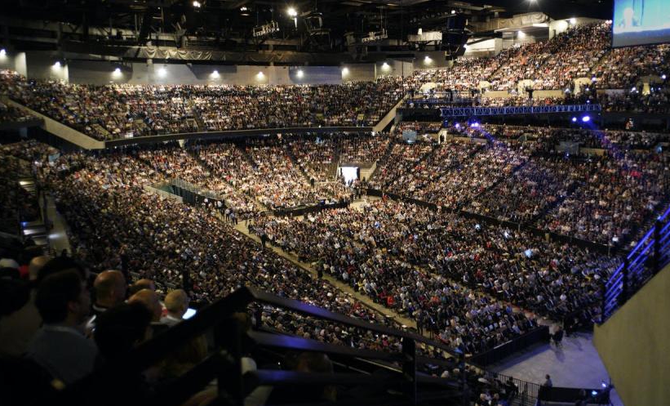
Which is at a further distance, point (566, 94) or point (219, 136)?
point (219, 136)

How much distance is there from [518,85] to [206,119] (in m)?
25.9

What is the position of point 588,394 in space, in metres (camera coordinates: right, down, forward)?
(6.42, 4.83, 12.73)

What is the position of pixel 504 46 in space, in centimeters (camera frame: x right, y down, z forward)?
(1724, -1589, 5187)

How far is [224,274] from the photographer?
16692 millimetres

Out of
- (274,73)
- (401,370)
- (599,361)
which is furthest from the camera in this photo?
(274,73)

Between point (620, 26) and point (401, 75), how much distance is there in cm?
2940

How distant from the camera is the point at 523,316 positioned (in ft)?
54.3

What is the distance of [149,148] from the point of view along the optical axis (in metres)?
40.3

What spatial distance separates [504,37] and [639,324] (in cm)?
5250

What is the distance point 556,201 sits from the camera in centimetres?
2795

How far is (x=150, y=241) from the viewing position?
18751mm

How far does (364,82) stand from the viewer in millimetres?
56501

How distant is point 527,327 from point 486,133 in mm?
25399

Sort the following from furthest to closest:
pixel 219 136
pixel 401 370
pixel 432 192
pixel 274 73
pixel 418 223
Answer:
pixel 274 73
pixel 219 136
pixel 432 192
pixel 418 223
pixel 401 370

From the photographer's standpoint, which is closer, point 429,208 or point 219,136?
point 429,208

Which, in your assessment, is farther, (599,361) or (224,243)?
(224,243)

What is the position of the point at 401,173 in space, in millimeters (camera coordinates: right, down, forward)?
(5127, -2240, 39151)

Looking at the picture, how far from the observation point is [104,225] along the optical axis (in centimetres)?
1794

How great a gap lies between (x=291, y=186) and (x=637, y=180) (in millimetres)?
21784

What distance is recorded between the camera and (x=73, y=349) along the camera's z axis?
2067 mm

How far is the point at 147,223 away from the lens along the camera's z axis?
20912 millimetres

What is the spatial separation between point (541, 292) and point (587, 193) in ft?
37.2
